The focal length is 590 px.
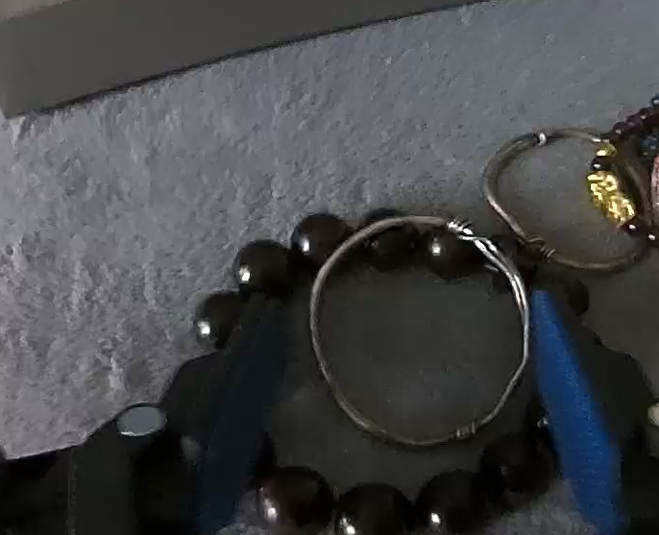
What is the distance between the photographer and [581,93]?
0.549 feet

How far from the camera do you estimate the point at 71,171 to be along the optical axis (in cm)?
15.5

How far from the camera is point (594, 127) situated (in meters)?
0.16

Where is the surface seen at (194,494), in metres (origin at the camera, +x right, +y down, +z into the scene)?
(-0.019, 0.031, 0.076)

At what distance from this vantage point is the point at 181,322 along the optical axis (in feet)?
0.43

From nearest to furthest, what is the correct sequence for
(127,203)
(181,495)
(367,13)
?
(181,495) → (127,203) → (367,13)

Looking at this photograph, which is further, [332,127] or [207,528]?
[332,127]

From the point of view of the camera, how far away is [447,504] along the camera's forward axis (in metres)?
0.10

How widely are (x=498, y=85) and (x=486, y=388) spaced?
0.10 m

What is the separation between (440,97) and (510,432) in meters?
0.10

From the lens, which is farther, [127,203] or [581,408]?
[127,203]

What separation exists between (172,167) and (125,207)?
1.7cm

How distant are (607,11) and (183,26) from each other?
0.513ft

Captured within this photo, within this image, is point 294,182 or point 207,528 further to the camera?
point 294,182

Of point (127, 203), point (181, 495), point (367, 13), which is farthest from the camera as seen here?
point (367, 13)

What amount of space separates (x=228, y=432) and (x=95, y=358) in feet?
0.17

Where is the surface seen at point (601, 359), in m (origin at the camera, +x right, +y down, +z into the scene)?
(0.044, 0.017, 0.089)

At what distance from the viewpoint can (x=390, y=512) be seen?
0.322 feet

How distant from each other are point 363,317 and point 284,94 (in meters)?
0.08

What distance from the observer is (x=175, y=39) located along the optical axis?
16.3 centimetres

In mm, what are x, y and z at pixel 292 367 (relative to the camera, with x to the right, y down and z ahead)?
(-8, 21, 124)

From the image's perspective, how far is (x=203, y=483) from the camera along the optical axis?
0.256 ft

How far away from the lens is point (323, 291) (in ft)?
0.44
